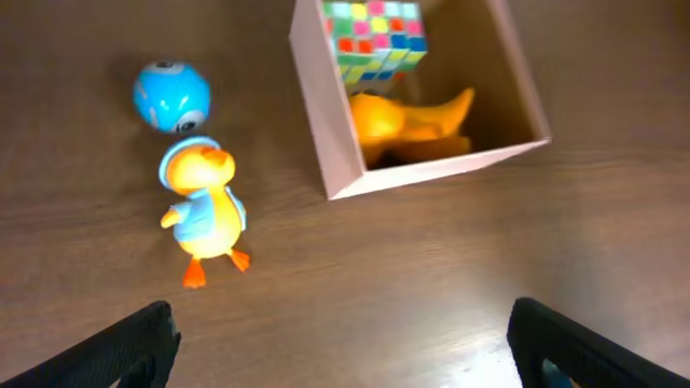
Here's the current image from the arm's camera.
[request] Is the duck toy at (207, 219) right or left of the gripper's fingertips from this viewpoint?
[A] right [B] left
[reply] B
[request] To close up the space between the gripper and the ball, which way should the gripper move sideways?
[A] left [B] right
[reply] A
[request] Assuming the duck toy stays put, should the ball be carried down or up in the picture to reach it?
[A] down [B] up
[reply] A
